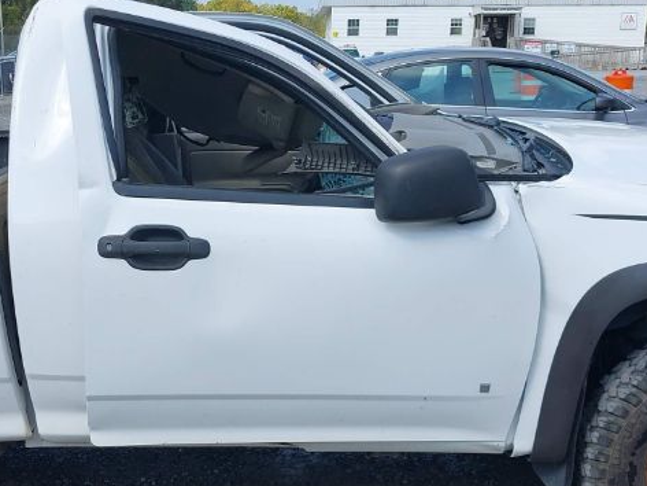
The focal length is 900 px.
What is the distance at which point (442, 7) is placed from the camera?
52.6 m

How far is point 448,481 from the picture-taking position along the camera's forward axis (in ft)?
12.1

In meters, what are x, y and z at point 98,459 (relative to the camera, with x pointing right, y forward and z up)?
(-0.98, 3.80, -0.94)

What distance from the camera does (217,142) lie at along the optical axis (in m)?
4.02

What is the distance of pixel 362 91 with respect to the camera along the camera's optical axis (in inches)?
190

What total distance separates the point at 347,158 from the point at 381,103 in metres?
1.44

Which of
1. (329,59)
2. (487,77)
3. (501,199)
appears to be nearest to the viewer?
(501,199)

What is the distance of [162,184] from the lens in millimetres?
2858

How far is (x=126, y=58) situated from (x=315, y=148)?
824mm

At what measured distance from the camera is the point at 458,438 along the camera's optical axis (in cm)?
290

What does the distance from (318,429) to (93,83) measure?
50.4 inches

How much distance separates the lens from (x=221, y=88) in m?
3.67

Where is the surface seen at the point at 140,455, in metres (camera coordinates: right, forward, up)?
(-0.80, 3.84, -0.92)

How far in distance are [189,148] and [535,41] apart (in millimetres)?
47852

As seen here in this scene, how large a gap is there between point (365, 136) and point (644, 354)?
1.11m

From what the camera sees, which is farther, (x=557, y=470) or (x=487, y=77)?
(x=487, y=77)

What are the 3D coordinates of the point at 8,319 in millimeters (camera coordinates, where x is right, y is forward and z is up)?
(-960, 2663, -231)

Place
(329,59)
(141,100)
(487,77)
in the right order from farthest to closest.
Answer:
1. (487,77)
2. (329,59)
3. (141,100)

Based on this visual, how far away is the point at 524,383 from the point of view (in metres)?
2.83

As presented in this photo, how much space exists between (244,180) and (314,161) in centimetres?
34

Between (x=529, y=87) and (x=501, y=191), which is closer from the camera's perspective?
(x=501, y=191)

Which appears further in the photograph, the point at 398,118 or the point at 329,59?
the point at 329,59

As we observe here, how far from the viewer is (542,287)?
2767 mm
